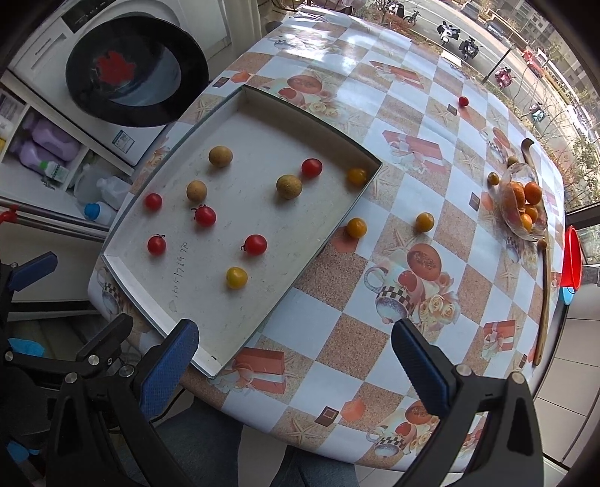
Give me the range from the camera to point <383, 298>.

24.1 cm

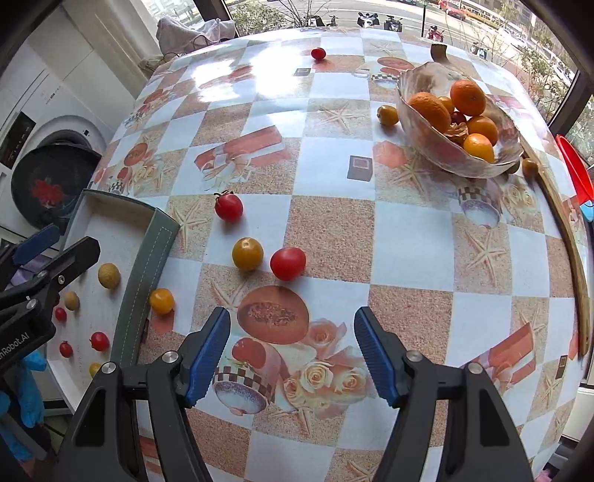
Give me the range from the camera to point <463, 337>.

12.2 cm

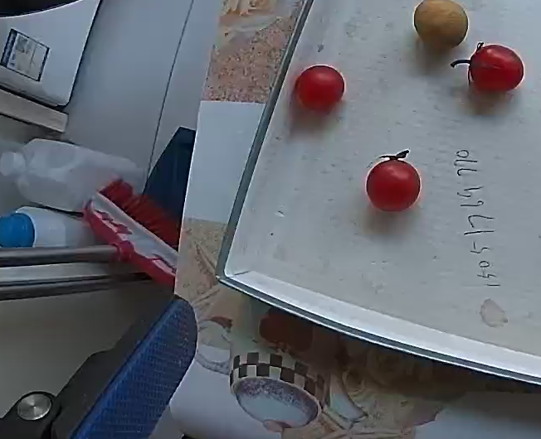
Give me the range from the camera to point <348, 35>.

24.0 cm

